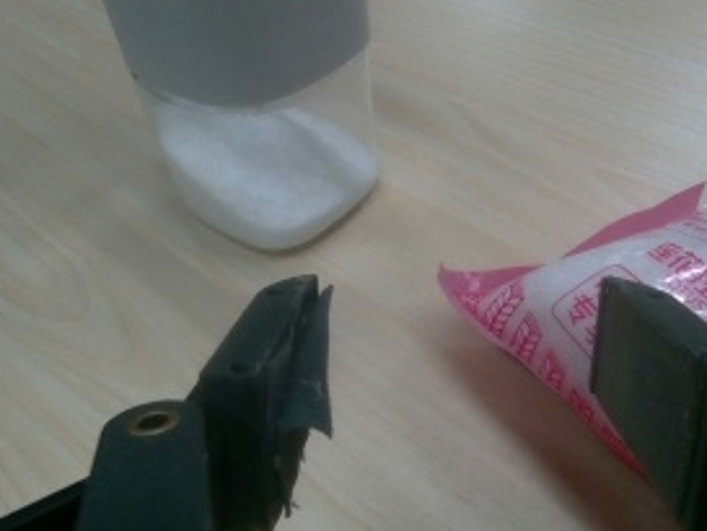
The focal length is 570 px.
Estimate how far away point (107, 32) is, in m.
0.369
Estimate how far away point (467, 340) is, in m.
0.201
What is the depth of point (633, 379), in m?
0.088
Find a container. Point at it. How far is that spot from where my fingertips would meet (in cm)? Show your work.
Where the fingertips would meet: pixel (450, 309), depth ~ 11.2 cm
Container: pixel (239, 37), depth ~ 16.0 cm
Forward = object depth - fingertip depth = 16.0 - 11.2 = 4.8 cm
Right of the fingertips ~ -5.6 cm
Down from the fingertips ~ -7.5 cm
Straight-line distance = sqrt(forward**2 + right**2 + down**2) = sqrt(4.8**2 + (-5.6)**2 + (-7.5)**2) = 10.5 cm
